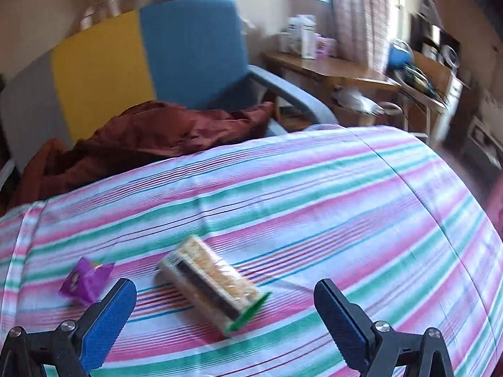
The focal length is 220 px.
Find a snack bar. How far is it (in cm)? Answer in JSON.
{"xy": [212, 283], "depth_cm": 18.9}
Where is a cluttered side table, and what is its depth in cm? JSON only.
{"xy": [329, 67], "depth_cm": 67.6}
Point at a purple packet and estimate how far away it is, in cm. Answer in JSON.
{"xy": [86, 280], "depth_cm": 18.5}
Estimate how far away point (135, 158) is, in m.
0.377
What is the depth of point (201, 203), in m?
0.276
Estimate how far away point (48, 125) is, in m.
0.613
